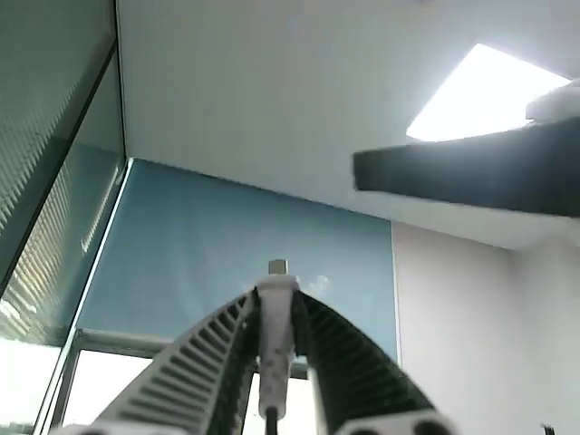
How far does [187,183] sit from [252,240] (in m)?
0.492

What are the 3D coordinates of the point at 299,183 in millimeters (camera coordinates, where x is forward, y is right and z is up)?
(2317, 53, 198)

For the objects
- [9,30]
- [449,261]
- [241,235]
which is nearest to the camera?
[9,30]

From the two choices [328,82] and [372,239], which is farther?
[372,239]

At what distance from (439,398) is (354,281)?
0.869 m

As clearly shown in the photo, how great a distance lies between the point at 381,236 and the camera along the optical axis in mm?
2680

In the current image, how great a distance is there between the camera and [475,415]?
2527 millimetres

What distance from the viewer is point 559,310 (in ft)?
8.929

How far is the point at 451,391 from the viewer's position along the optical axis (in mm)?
2534

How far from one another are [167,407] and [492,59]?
70.77 inches

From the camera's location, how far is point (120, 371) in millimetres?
2080

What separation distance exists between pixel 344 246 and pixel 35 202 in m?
1.701

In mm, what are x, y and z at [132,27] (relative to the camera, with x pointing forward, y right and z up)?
(1516, -581, 704)

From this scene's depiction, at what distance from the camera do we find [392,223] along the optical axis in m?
2.816

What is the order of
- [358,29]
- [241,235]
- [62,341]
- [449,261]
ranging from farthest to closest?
[449,261], [241,235], [62,341], [358,29]

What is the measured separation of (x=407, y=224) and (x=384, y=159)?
2763 millimetres

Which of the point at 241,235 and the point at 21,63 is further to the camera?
the point at 241,235

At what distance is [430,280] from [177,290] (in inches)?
65.62

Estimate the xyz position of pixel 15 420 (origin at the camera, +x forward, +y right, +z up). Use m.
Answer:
(1.571, -1.062, -0.780)

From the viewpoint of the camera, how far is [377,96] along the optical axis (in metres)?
1.746

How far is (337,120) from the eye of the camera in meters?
1.878

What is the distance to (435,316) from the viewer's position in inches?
105.69
